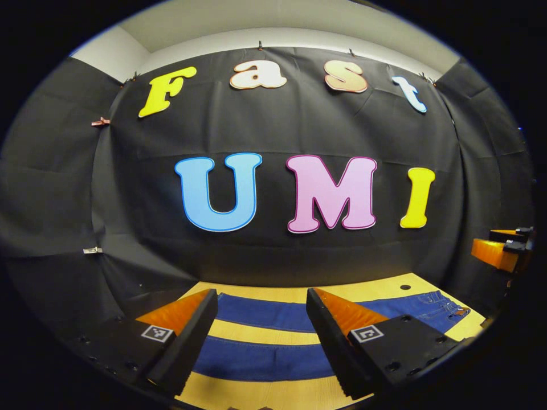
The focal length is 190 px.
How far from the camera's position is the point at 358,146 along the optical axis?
0.60 meters

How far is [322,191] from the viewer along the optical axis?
61.3cm

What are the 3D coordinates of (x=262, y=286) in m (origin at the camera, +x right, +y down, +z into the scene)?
(-0.044, 0.399, 0.712)

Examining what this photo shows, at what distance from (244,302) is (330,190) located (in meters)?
0.56

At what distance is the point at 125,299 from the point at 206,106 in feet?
3.34

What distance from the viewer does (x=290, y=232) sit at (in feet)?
2.09

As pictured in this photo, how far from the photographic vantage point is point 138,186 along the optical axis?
0.62m

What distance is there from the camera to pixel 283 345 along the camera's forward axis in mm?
349

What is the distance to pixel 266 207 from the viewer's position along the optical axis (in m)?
0.63

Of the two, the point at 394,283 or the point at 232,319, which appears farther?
the point at 394,283

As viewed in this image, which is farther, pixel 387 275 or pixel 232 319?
pixel 387 275

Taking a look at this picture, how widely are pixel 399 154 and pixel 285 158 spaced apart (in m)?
0.49

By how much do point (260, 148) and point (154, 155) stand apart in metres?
0.44

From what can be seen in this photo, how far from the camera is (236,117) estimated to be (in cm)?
59.3

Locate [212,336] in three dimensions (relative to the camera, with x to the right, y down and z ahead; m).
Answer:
(-0.169, 0.432, 0.372)

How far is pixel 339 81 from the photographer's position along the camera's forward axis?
58.8 cm

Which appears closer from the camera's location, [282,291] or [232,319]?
[232,319]
